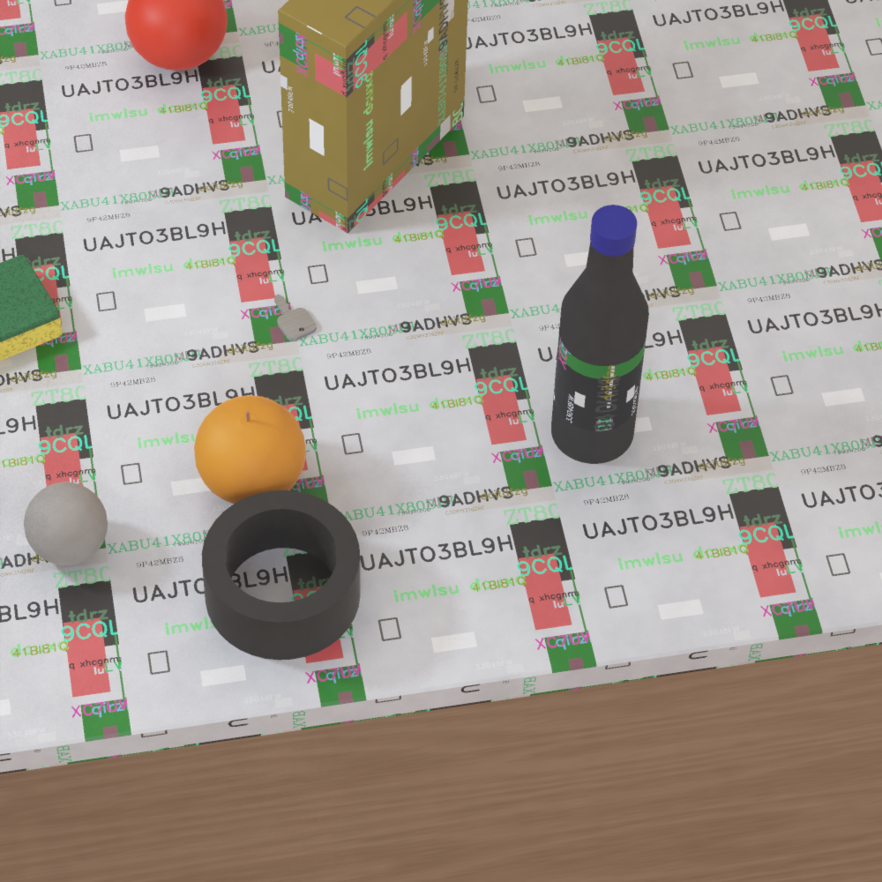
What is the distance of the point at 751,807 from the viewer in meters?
2.849

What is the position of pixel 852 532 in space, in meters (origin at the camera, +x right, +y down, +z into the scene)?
(0.290, 0.064, 2.015)

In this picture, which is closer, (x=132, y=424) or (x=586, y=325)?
(x=586, y=325)

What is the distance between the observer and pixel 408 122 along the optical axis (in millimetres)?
2156

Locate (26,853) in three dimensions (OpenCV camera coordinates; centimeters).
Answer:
(-40.6, 40.4, 280.4)

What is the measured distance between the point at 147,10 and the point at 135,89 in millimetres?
70

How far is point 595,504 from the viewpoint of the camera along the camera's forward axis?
202.5 cm

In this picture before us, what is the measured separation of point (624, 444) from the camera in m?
2.042

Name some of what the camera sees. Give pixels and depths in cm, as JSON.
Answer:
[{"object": "bottle", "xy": [601, 346], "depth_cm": 193.5}]

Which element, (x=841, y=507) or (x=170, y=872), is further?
(x=170, y=872)

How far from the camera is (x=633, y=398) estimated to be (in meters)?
2.003

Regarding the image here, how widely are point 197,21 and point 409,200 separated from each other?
21.7 centimetres

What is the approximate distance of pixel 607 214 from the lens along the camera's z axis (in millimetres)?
1880

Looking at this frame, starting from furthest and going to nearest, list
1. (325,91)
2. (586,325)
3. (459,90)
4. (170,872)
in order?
(170,872) → (459,90) → (325,91) → (586,325)

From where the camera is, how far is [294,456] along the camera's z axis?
1981 mm

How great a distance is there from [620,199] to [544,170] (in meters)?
0.064

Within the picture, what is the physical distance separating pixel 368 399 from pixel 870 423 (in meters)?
0.364

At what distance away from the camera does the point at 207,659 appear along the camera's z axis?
6.378ft
